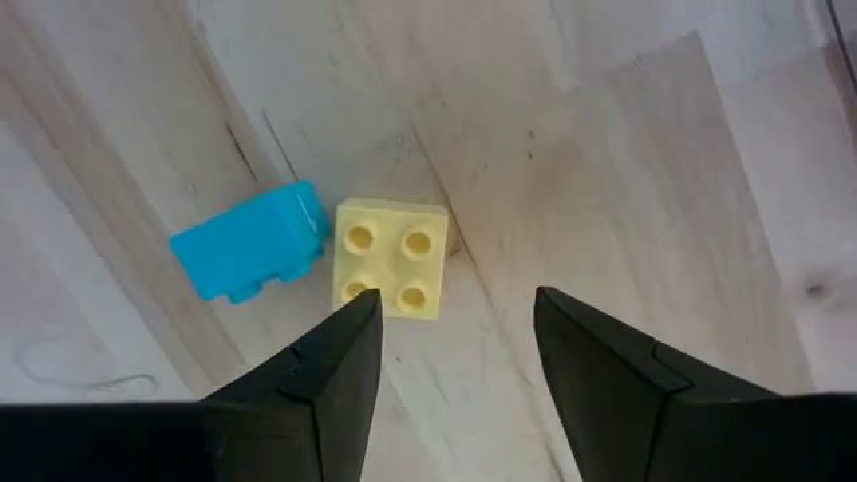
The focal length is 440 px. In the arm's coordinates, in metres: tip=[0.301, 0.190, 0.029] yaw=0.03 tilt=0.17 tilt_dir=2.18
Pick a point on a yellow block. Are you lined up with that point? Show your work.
Yellow block: pixel (390, 257)
Going straight down, the gripper lands at: (469, 271)
Offset right in the image ≈ -0.023 m
Offset up in the image ≈ 0.010 m
Image right, in the arm's axes = (cos(yaw), sin(yaw)) = (cos(0.03), sin(0.03)) = (1.000, 0.030)
Image up, in the arm's axes = (-sin(yaw), cos(yaw)) = (-0.030, 1.000)
Move = offset right × image right + offset up × image up = -0.023 × (1.000, 0.030) + 0.010 × (-0.030, 1.000) = (-0.023, 0.009) m
Goal = tip + move = (0.301, 0.190) + (-0.023, 0.009) = (0.278, 0.199) m
Distance to move = √((-0.023)² + 0.009²) = 0.025 m
Lined up (within 0.02 m)? 0.025 ≥ 0.02, so no
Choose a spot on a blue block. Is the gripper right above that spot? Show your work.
Blue block: pixel (251, 241)
Going straight down, the gripper lands at: (469, 271)
Offset right in the image ≈ -0.058 m
Offset up in the image ≈ 0.016 m
Image right, in the arm's axes = (cos(yaw), sin(yaw)) = (cos(0.03), sin(0.03)) = (1.000, 0.030)
Image up, in the arm's axes = (-sin(yaw), cos(yaw)) = (-0.030, 1.000)
Move = offset right × image right + offset up × image up = -0.058 × (1.000, 0.030) + 0.016 × (-0.030, 1.000) = (-0.058, 0.014) m
Goal = tip + move = (0.301, 0.190) + (-0.058, 0.014) = (0.243, 0.204) m
Distance to move = √((-0.058)² + 0.014²) = 0.060 m
Lined up (within 0.02 m)? 0.060 ≥ 0.02, so no
